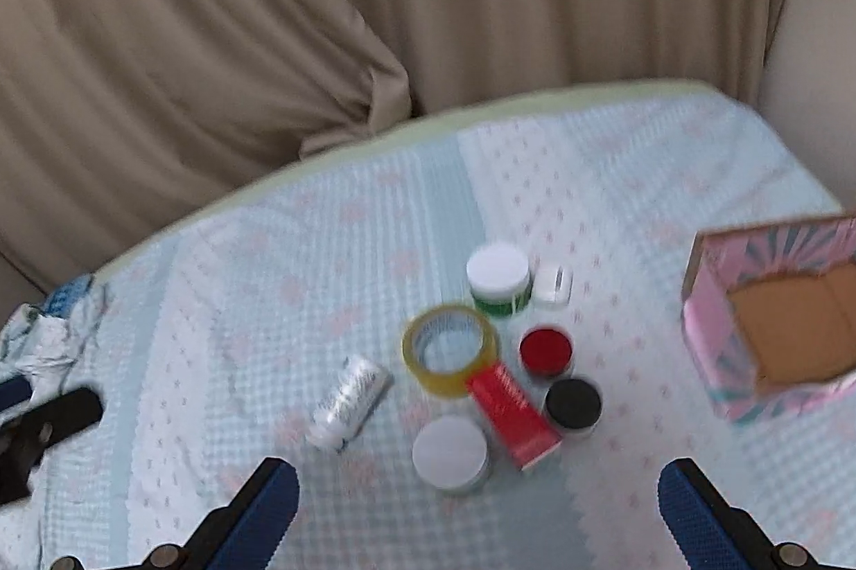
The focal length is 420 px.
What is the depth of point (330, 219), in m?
0.626
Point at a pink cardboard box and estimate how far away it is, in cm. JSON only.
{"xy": [800, 314], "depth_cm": 39.2}
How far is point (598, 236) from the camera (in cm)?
51.0
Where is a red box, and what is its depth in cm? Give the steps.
Pixel: (523, 430)
Edge pixels: (494, 428), (528, 401)
Span in the image = sqrt((528 - 494)^2 + (428 - 401)^2) = 43 px
True span ≈ 4.0 cm
Distance from the camera = focal length * true span / span in the image = 420 * 4.0 / 43 = 39.1 cm
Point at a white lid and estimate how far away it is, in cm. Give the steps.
Pixel: (450, 449)
Edge pixels: (450, 415), (450, 492)
Span in the image = 492 - 415 = 77 px
True span ≈ 7.2 cm
Distance from the camera = focal length * true span / span in the image = 420 * 7.2 / 77 = 39.3 cm
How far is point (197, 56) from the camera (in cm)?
52.4
